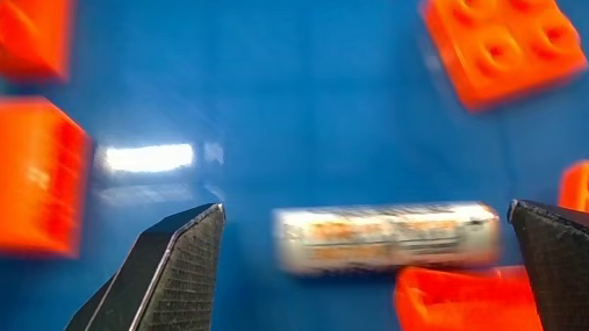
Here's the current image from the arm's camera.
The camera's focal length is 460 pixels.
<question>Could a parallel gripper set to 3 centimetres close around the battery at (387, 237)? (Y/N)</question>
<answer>Y</answer>
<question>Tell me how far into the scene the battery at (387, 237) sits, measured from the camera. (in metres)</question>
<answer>about 0.106 metres</answer>
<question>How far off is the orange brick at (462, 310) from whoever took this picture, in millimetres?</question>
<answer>about 103 millimetres</answer>
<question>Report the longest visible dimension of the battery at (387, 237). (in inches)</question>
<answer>about 2.1 inches</answer>
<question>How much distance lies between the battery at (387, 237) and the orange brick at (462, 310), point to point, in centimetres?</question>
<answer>about 2.3 centimetres</answer>
